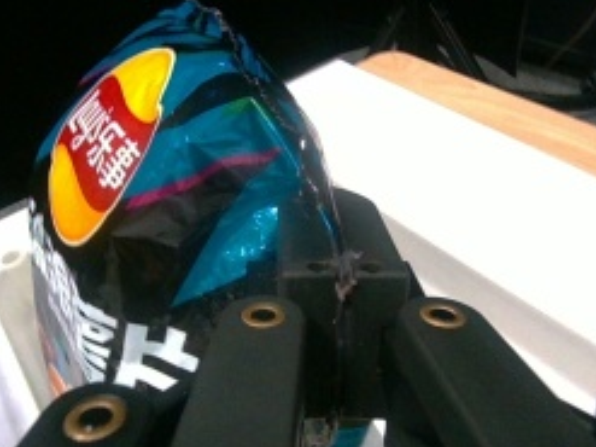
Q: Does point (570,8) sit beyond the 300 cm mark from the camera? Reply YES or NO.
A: NO
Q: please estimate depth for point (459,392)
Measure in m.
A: about 0.059 m
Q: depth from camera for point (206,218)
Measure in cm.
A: about 9.8 cm
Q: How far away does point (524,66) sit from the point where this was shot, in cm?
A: about 141.3 cm
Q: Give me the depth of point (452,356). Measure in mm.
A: about 64 mm
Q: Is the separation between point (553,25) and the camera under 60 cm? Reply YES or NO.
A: NO
